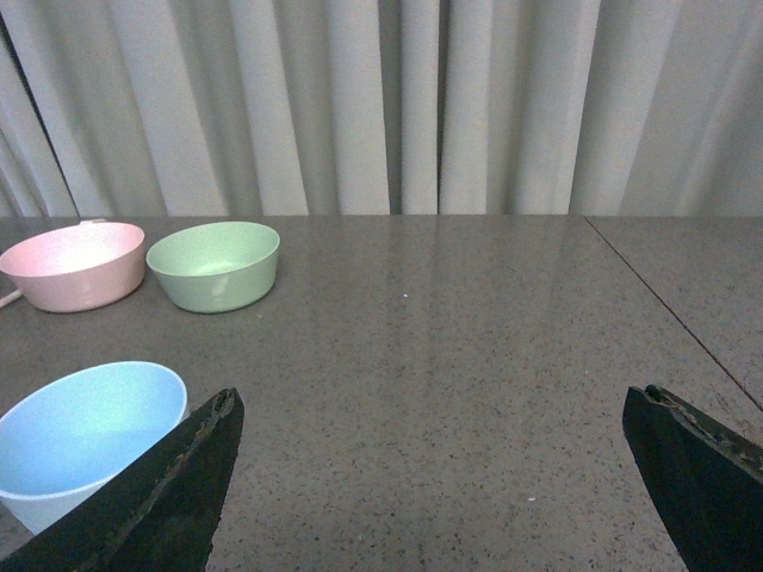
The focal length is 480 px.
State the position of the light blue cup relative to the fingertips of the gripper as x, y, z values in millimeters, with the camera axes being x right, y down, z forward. [-155, 44, 137]
